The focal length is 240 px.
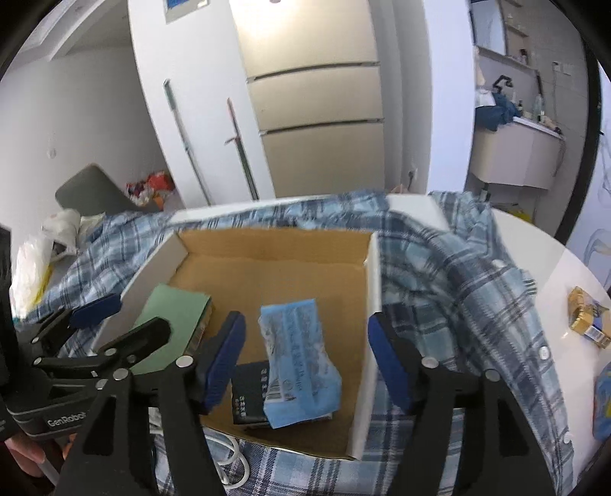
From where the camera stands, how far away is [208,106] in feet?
3.996

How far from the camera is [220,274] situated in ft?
0.830

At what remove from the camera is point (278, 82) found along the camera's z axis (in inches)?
28.97

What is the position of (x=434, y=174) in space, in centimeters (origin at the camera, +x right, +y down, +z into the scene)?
(66.1, -40.8, 102.0)

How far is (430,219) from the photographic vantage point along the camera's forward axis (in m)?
0.282

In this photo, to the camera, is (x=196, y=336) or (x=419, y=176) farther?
(x=419, y=176)

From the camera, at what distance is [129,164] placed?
220.3cm

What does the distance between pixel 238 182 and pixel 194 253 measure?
1.463 meters

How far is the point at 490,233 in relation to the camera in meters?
0.212

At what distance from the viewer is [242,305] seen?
0.218m

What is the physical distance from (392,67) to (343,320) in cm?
152.1

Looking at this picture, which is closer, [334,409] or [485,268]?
[334,409]

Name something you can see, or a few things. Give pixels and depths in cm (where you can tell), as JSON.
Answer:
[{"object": "blue plaid shirt", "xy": [470, 290], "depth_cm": 14.3}, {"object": "dark flat box", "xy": [250, 397], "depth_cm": 13.1}, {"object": "yellow packet", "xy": [584, 316]}, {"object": "light blue soft packet", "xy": [300, 358], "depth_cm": 12.1}, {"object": "open cardboard box", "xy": [372, 282], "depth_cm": 17.5}, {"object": "white table", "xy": [554, 259]}]

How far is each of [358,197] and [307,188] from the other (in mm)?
759

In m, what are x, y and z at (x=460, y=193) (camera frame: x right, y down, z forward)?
(0.231, -0.091, 0.284)

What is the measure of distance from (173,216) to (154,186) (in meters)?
2.595

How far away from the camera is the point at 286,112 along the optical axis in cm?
82.5

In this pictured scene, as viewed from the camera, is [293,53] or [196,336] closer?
[196,336]
